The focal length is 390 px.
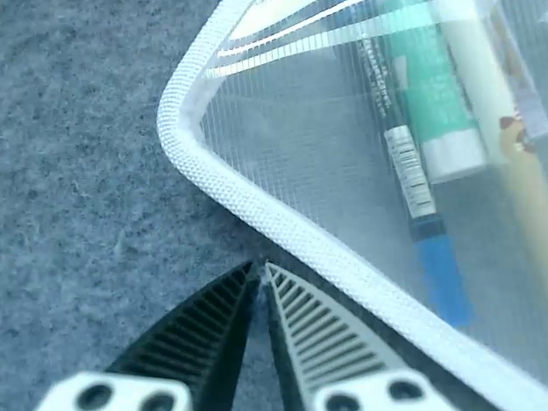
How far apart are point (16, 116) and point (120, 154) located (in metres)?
0.051

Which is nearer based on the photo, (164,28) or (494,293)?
(494,293)

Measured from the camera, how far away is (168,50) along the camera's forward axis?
15.7 centimetres

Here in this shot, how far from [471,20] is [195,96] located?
0.327 feet

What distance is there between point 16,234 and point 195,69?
97 millimetres

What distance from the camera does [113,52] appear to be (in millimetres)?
161

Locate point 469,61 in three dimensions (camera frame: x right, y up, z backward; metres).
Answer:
(0.066, 0.049, -0.135)

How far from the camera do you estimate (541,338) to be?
0.404 ft

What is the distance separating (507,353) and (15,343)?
17.6 centimetres

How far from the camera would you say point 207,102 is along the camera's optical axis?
0.146 meters

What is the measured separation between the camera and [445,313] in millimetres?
129

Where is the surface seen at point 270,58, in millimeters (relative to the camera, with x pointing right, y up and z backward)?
(-1, 55, -148)

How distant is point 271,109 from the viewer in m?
0.146

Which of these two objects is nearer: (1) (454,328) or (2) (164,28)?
(1) (454,328)

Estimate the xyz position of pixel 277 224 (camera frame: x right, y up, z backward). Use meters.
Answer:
(0.001, -0.006, -0.123)

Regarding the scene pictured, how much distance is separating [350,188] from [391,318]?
0.150 ft

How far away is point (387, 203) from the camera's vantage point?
0.136 meters

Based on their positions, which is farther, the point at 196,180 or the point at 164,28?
the point at 164,28

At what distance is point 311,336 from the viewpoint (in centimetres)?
9.6

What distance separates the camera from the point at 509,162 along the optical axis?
0.130m
